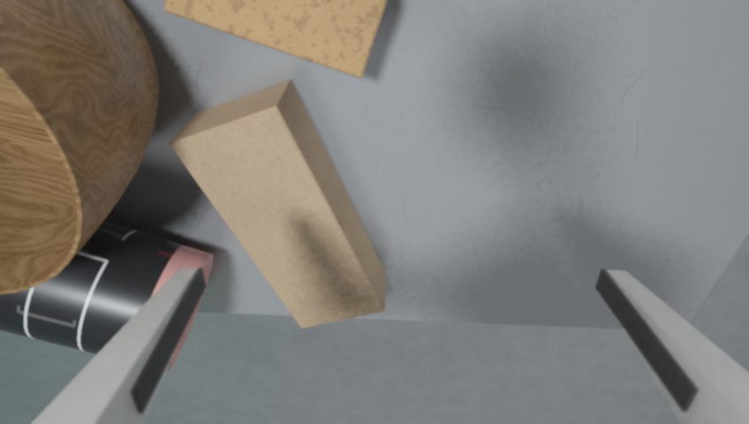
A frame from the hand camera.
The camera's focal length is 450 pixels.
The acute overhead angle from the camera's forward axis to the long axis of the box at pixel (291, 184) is 24°.
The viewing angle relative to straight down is 37°.
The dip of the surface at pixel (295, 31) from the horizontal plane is 0°.
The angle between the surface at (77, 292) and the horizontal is 45°.
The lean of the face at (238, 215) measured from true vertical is 90°.
